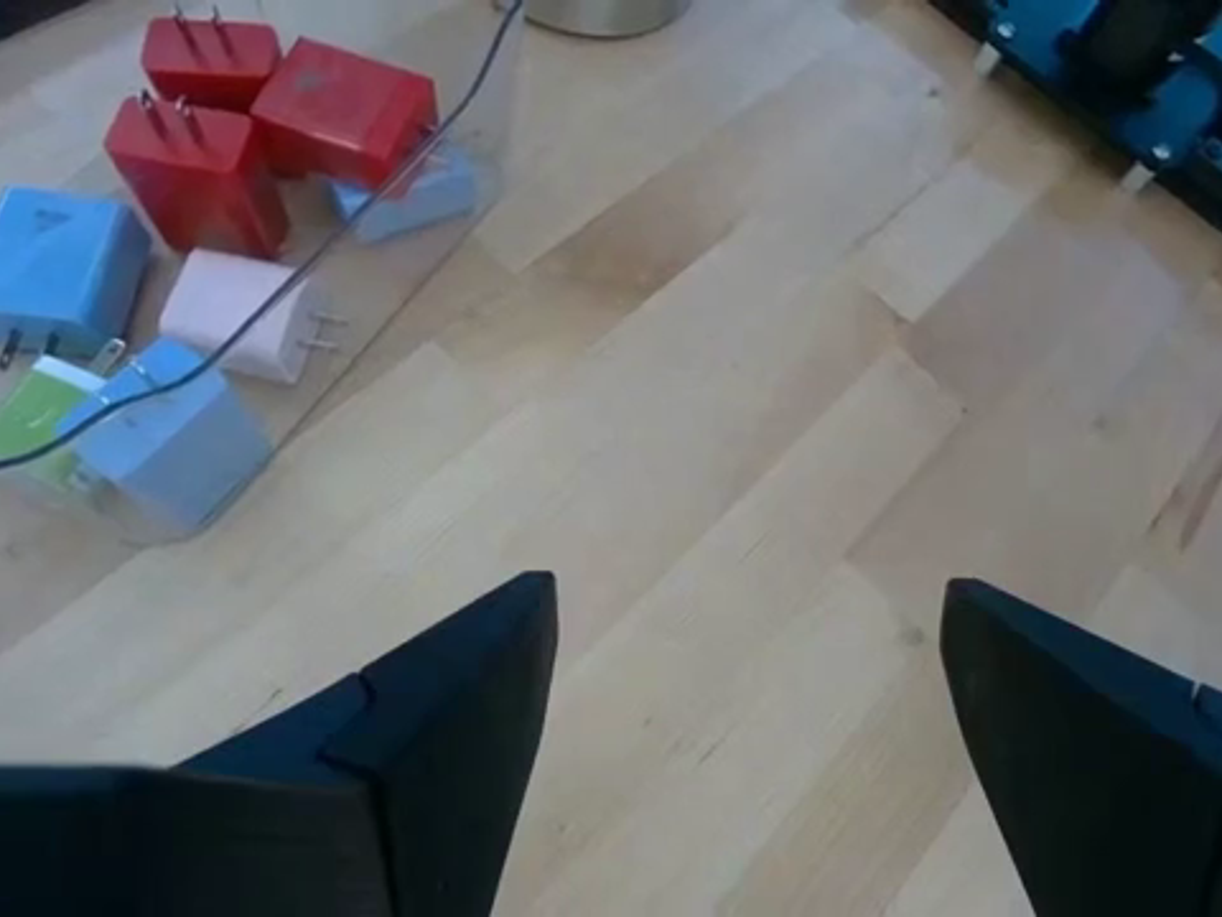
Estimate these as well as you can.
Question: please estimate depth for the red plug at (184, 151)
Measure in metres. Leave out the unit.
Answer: 0.295

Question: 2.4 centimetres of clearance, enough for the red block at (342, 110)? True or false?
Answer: false

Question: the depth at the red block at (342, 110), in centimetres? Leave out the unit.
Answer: 31.4

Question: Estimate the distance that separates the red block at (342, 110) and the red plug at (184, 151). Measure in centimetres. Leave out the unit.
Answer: 5.8

